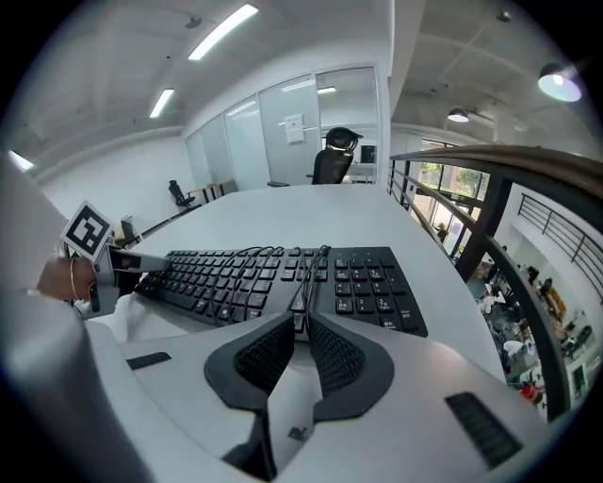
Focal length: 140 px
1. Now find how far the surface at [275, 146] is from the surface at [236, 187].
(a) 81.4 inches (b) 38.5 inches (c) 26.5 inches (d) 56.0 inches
(d) 56.0 inches
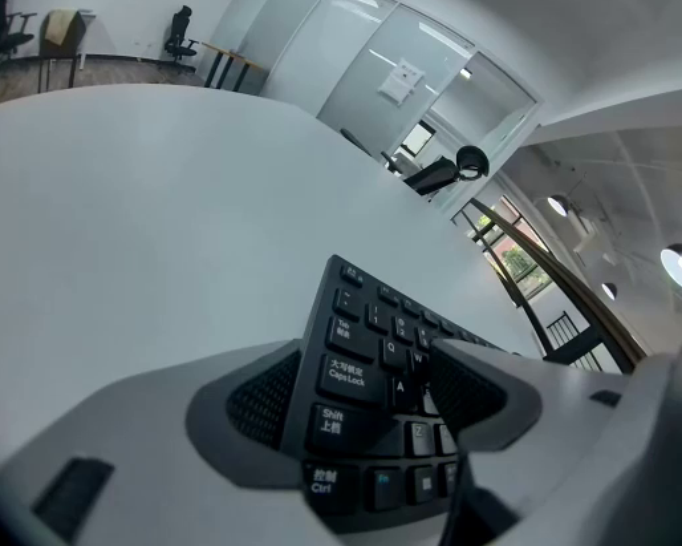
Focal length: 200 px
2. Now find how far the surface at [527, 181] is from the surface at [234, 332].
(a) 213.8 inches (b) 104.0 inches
(a) 213.8 inches
